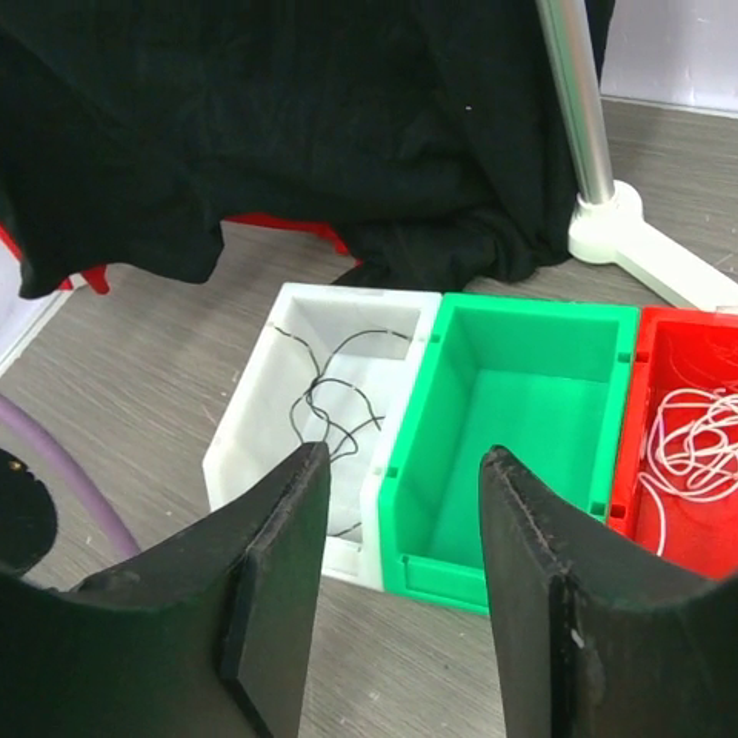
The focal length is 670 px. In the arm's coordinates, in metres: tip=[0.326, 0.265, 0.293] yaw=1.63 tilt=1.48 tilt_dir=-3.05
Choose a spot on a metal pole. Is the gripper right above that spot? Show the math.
Metal pole: at (577, 77)
Spot straight below the gripper: (545, 677)
Error right in the image ≈ 0.070 m
Error up in the image ≈ 0.275 m
Image right, in the arm's axes = (cos(yaw), sin(yaw)) = (cos(1.63), sin(1.63)) = (-0.059, 0.998)
Image up, in the arm's axes = (-sin(yaw), cos(yaw)) = (-0.998, -0.059)
Move = error right · image right + error up · image up = 0.070 · (-0.059, 0.998) + 0.275 · (-0.998, -0.059) = (-0.279, 0.054) m
Goal = tip + move = (0.326, 0.265) + (-0.279, 0.054) = (0.047, 0.319) m
Length of the move = √((-0.279)² + 0.054²) = 0.284 m
Lined up (within 0.02 m)? 0.284 ≥ 0.02, so no
